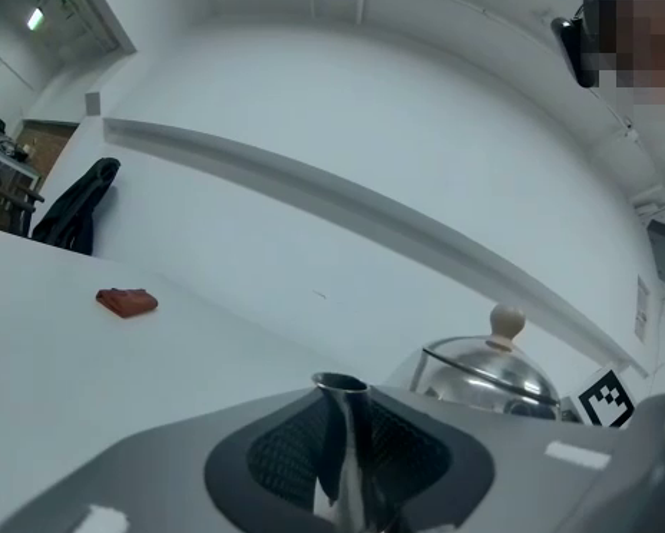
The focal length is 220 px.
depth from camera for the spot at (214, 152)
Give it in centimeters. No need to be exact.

Roughly 117cm.

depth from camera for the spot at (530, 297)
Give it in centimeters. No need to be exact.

Roughly 91cm.

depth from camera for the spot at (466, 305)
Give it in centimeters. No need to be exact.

Roughly 94cm.

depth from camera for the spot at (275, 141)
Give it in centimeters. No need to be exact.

Roughly 99cm.

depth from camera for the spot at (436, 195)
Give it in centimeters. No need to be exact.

Roughly 92cm.

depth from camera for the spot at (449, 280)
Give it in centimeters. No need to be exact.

Roughly 97cm.

